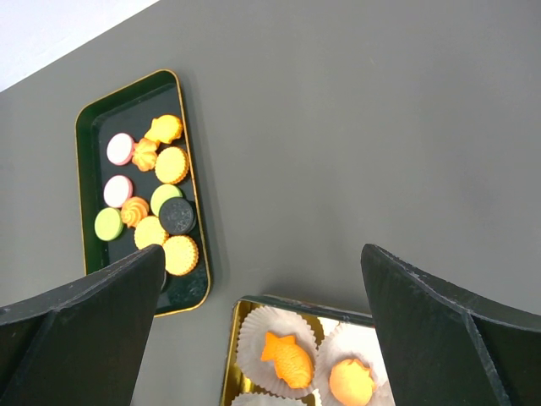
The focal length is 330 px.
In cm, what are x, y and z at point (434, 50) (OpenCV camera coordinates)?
(17.2, -16.3, 34.3)

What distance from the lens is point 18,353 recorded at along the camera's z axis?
0.063m

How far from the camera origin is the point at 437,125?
330 millimetres

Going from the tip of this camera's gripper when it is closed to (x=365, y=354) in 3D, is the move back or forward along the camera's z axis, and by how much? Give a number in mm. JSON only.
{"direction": "forward", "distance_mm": 159}

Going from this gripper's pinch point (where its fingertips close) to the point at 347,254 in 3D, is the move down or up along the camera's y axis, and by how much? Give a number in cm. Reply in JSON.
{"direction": "down", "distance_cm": 2.9}

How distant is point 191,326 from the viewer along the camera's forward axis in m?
0.389

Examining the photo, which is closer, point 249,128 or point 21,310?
point 21,310

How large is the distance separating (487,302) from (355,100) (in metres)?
0.316

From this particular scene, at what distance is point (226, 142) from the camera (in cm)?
41.3

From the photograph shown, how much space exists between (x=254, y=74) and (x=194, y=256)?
237 millimetres

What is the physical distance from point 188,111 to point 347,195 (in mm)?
241

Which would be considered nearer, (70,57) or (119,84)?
(119,84)

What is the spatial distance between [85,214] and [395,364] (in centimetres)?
45.1

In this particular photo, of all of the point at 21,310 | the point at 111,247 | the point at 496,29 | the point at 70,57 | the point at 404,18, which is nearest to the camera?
the point at 21,310

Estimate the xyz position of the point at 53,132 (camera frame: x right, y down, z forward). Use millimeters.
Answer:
(-351, -119, 530)

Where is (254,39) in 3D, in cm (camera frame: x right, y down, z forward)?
(-2.0, -21.4, 42.3)

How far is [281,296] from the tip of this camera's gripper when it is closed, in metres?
0.223

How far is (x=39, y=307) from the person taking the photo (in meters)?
0.078

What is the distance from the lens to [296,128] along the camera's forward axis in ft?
1.256

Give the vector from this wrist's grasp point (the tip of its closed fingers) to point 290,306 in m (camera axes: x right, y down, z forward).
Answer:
(0.023, 0.075, 0.163)

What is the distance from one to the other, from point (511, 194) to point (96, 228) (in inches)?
18.92

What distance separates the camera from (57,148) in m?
0.521

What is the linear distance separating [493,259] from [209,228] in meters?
0.295

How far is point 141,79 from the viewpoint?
1.479ft

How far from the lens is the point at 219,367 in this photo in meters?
0.369

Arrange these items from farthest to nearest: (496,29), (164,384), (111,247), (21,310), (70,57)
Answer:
(70,57) > (111,247) > (164,384) > (496,29) > (21,310)

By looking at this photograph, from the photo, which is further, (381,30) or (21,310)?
(381,30)
